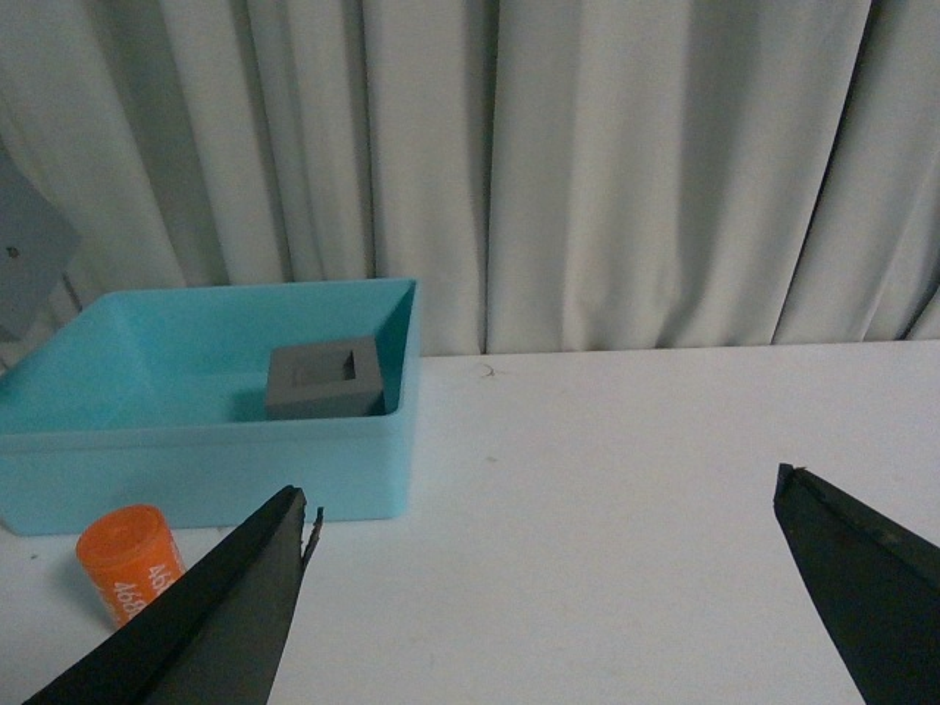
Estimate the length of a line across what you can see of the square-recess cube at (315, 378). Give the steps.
Actual size ~ 8.9 cm
Edges: (268, 381), (380, 375)
Size in pixels = sqrt((380 - 268)**2 + (381 - 375)**2) = 112 px
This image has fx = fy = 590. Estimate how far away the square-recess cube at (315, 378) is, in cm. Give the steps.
Depth = focal length * actual size / size in pixels = 590 * 8.9 / 112 = 46.9 cm
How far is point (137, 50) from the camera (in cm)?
49.7
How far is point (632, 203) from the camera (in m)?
0.563
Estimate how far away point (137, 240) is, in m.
0.572
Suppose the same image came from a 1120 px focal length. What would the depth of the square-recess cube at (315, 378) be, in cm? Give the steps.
Depth = focal length * actual size / size in pixels = 1120 * 8.9 / 112 = 89.0 cm
